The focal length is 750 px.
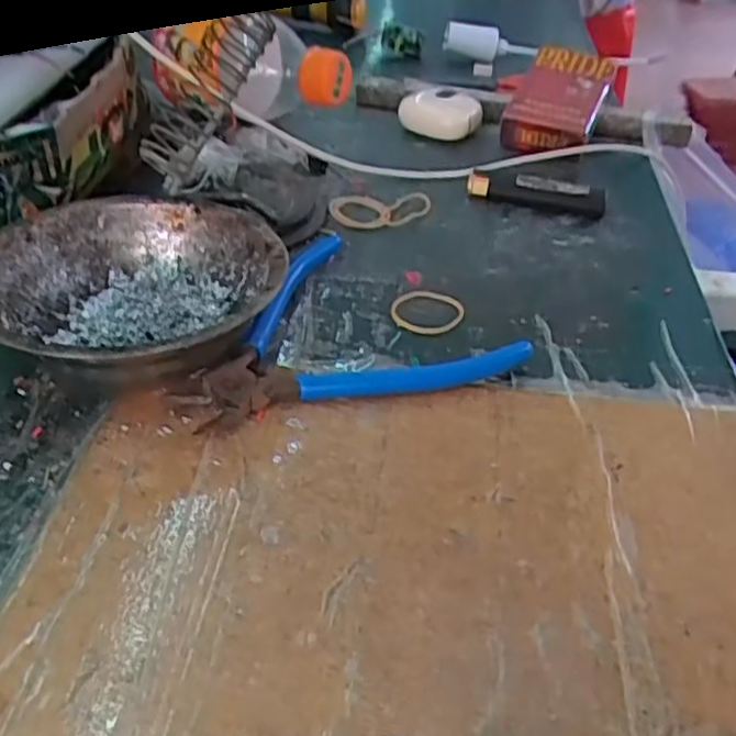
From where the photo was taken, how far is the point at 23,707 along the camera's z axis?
20.3 cm

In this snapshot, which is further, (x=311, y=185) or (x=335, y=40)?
(x=335, y=40)

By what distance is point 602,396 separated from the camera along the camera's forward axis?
314mm

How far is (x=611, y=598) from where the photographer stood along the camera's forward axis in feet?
0.78

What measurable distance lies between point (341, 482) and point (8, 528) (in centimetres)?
11.5

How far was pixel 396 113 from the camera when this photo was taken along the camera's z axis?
52.9 centimetres

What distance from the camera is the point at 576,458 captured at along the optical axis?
28.6 cm

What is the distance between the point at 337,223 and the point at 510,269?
0.10 m

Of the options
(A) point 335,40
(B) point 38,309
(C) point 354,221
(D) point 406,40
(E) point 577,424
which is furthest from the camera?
(A) point 335,40

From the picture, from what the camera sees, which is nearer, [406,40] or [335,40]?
[406,40]

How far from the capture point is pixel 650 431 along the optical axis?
0.986ft

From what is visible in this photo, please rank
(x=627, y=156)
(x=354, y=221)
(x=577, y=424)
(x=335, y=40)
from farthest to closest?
(x=335, y=40), (x=627, y=156), (x=354, y=221), (x=577, y=424)

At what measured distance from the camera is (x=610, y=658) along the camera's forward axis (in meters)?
0.22

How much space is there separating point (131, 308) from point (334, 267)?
0.10 m

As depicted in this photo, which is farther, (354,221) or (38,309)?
(354,221)

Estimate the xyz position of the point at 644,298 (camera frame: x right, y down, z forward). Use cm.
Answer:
(13.9, -3.5, 37.6)

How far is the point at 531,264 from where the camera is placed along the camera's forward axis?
1.305 feet

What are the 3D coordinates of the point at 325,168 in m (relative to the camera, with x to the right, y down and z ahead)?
(-0.026, -0.124, 0.463)

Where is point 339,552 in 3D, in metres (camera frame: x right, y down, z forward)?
(-0.009, 0.061, 0.248)

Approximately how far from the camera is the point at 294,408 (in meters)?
0.30

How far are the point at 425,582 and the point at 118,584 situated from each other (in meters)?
0.10

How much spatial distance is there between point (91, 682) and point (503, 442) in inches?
6.51

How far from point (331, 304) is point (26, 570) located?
7.09 inches
